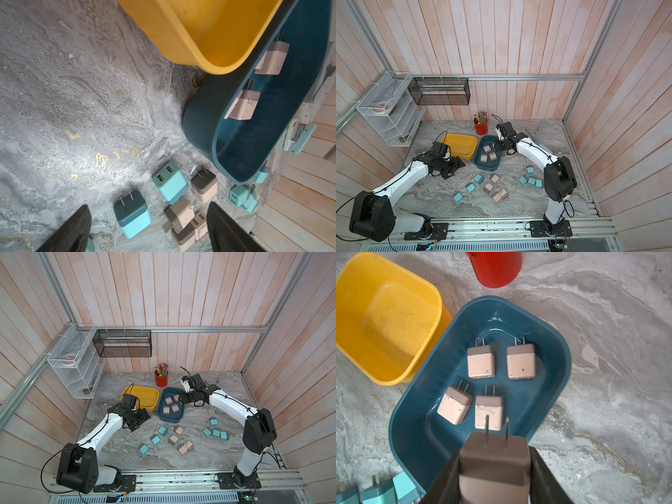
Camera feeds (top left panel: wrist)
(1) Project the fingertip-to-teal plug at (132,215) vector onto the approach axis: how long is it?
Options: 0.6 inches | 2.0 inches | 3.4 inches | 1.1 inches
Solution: 2.0 inches
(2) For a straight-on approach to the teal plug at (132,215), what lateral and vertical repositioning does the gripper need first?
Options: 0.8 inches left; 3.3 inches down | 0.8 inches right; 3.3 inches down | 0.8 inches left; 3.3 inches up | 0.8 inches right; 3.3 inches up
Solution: 0.8 inches left; 3.3 inches down
